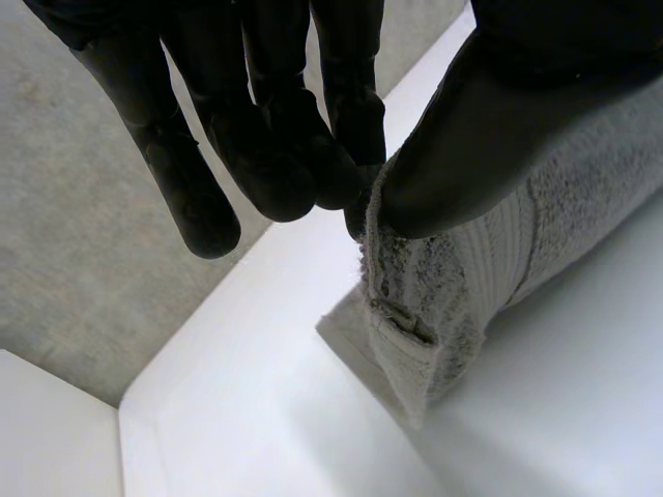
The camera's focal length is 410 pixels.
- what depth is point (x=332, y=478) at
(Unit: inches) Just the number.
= 12.6
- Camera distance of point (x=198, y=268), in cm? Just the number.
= 73.3
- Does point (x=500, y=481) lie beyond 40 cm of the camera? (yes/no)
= No.
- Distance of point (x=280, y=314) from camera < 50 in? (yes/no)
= Yes.
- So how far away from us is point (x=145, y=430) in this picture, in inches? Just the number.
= 22.2
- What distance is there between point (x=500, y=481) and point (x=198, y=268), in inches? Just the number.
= 23.8
